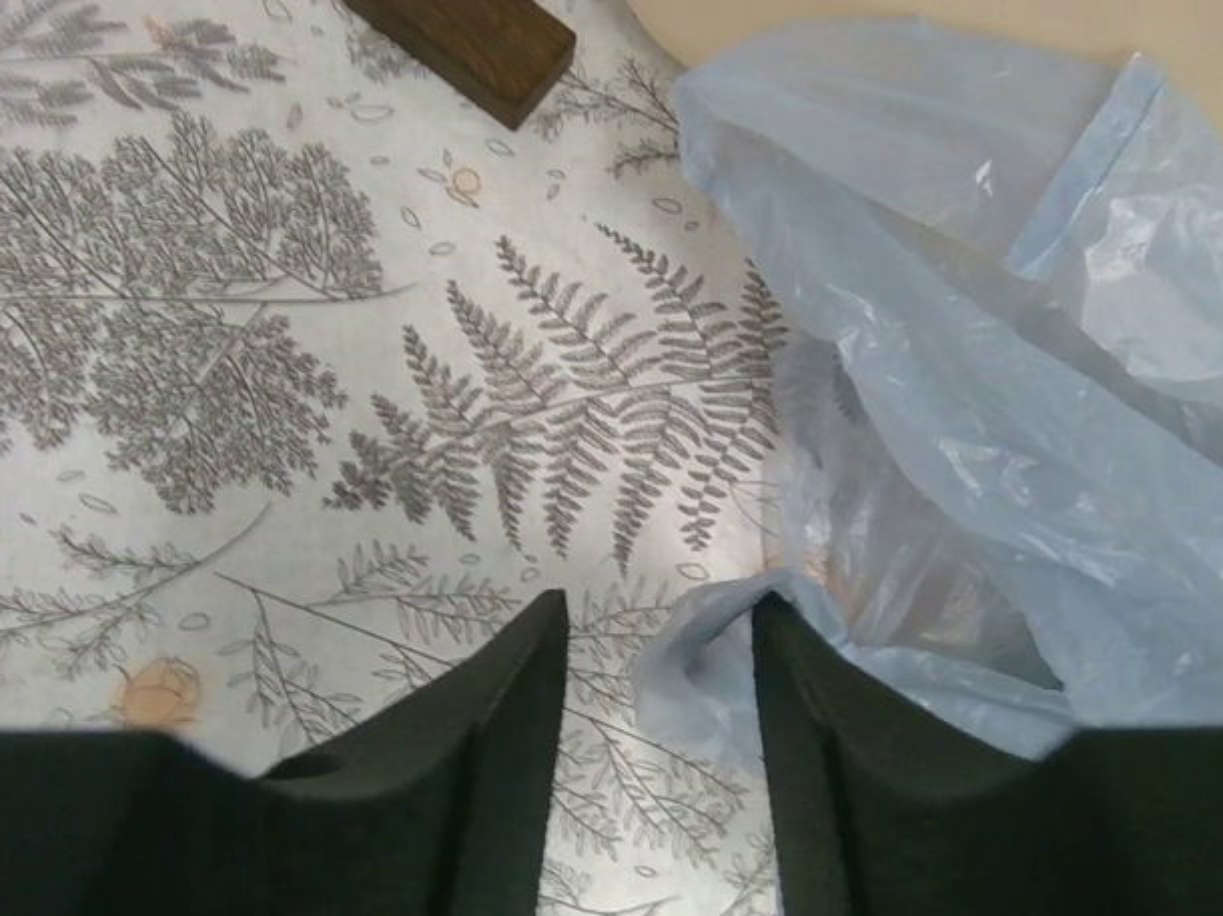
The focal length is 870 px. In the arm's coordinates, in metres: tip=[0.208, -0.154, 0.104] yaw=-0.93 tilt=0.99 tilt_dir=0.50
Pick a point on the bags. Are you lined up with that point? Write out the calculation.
Bags: at (1065, 401)
Spot straight below the gripper: (595, 592)
Offset right in the picture ≈ 0.085 m
Offset up in the picture ≈ 0.041 m
Picture right, in the arm's axes = (cos(yaw), sin(yaw)) = (cos(-0.93), sin(-0.93)) = (0.598, -0.802)
Picture up, in the arm's axes = (-sin(yaw), cos(yaw)) = (0.802, 0.598)
Move = offset right * picture right + offset up * picture up = 0.085 * (0.598, -0.802) + 0.041 * (0.802, 0.598) = (0.084, -0.044) m
Goal = tip + move = (0.208, -0.154) + (0.084, -0.044) = (0.292, -0.198) m
Distance to move = sqrt(0.084^2 + (-0.044)^2) = 0.095 m
Lined up (within 0.02 m)? 0.095 >= 0.02, so no
